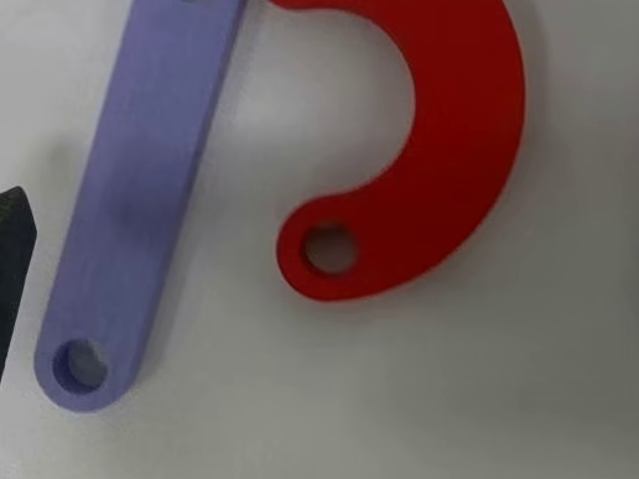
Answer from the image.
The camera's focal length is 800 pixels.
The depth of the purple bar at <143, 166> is 0.14 metres.
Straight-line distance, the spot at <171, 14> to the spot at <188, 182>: 0.03 metres.
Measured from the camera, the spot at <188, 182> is 0.14 metres away.
